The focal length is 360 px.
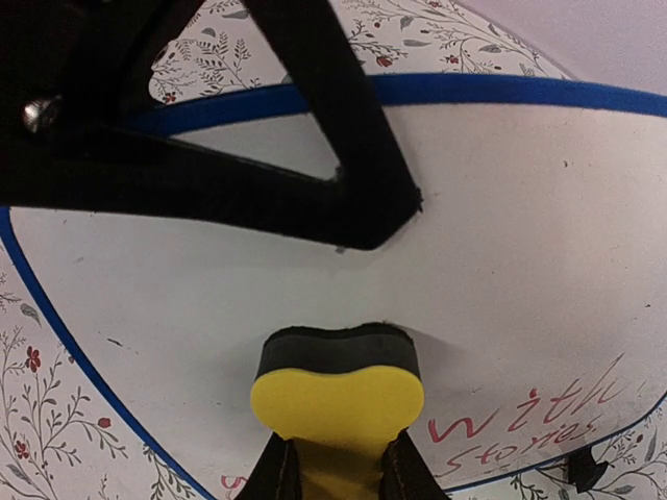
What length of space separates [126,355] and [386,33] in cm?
35.9

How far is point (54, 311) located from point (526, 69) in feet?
1.421

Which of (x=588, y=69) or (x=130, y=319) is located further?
(x=588, y=69)

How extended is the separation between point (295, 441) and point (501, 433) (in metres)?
0.103

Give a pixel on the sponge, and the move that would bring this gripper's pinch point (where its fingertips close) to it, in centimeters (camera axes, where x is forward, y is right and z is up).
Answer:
(337,391), offset (-2.3, -0.1, 2.2)

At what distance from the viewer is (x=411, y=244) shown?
2.88 inches

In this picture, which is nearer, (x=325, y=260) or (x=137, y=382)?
(x=325, y=260)

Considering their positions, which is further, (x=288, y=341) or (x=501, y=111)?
(x=288, y=341)

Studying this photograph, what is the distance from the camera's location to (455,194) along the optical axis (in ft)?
0.222

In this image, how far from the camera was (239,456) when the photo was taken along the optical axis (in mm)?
122

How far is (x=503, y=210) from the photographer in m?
0.070

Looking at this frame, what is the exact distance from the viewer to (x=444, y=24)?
0.333 metres

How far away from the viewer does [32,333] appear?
0.659 ft

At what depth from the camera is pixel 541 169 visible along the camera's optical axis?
0.065 metres

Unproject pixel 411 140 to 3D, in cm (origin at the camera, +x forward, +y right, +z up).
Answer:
(6.1, 1.4, 2.0)

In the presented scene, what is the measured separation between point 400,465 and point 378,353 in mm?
29

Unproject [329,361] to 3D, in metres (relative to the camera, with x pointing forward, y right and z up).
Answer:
(0.073, -0.001, -0.024)

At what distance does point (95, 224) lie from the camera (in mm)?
65
